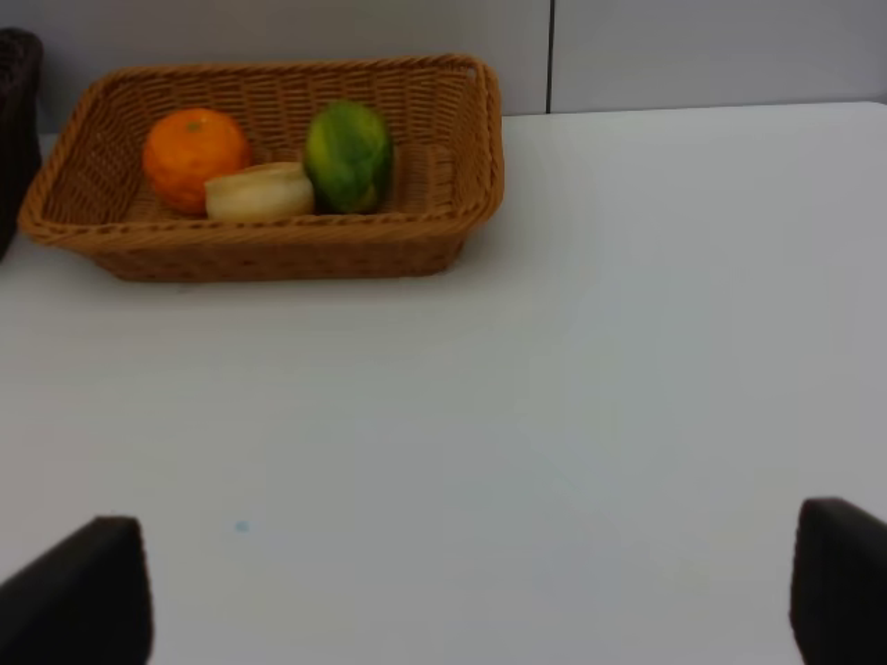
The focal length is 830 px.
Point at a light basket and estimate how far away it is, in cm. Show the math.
Position in the image: (264, 250)
Edge pixels: (33, 180), (504, 163)
Span in pixels = √((504 − 33)² + (180 − 163)²) = 471 px
Actual span ≈ 30.1 cm
Depth = focal length × actual span / span in pixels = 830 × 30.1 / 471 = 53.0 cm
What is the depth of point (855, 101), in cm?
67.7
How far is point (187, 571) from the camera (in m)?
0.42
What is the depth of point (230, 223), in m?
0.51
